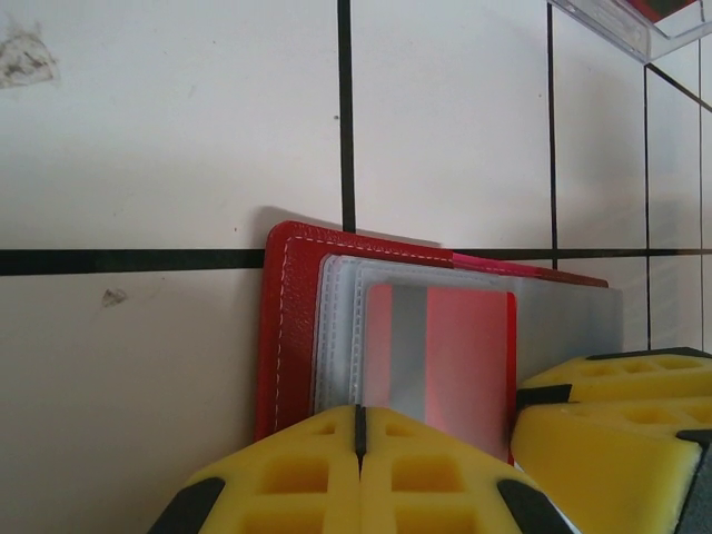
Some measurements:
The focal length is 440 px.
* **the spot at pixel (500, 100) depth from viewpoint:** 5.7 in.
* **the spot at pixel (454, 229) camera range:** 5.1 in.
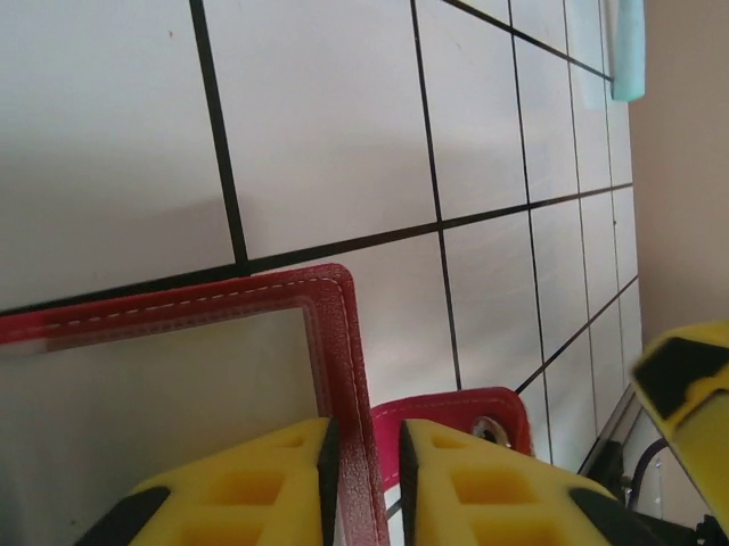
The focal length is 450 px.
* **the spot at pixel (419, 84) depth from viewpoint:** 7.2 in.
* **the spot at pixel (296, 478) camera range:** 2.6 in.
